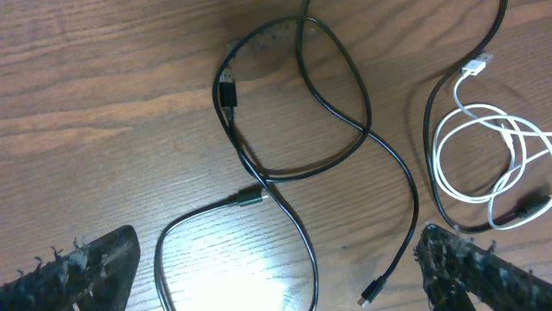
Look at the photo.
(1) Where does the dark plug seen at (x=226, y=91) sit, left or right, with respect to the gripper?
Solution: Left.
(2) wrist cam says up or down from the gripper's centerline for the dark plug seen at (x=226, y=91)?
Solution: Up.
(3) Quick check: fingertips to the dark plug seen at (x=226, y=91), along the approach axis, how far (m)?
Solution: 0.173m.
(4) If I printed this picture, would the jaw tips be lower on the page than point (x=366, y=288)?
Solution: No.
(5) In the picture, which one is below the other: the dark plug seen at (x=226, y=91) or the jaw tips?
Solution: The jaw tips.
